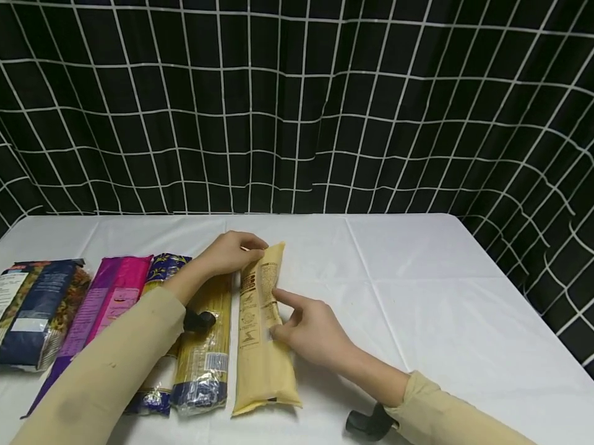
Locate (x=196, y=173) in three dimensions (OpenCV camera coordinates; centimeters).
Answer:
(-21.5, -11.6, 67.6)

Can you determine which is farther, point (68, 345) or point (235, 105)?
point (235, 105)

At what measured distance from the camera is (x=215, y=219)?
2.372 ft

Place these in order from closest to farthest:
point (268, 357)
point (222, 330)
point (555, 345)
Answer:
point (268, 357), point (222, 330), point (555, 345)

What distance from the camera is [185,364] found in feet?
1.40

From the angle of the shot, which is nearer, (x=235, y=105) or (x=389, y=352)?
(x=389, y=352)

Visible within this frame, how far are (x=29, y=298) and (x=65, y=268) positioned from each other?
0.231 ft

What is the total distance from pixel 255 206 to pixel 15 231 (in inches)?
20.01

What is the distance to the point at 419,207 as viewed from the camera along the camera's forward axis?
2.587 ft

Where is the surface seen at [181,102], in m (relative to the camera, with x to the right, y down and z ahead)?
(-0.210, -0.241, 0.571)

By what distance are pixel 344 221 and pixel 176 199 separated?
38.5 centimetres

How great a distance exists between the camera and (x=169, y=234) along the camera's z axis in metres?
0.67

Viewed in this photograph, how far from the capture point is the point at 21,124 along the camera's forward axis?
0.54 meters

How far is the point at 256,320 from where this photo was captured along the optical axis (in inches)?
19.00

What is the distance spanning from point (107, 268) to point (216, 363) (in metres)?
0.28

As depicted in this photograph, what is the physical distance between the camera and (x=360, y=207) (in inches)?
30.07

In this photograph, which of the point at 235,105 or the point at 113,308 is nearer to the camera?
the point at 113,308

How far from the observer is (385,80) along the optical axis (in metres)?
0.60

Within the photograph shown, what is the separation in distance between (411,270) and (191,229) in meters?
0.46

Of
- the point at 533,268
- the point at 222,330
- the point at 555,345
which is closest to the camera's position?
the point at 222,330

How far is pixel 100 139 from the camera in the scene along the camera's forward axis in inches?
22.87

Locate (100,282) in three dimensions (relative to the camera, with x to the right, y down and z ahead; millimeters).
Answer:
(-335, 115, 525)

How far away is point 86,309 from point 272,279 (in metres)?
0.30
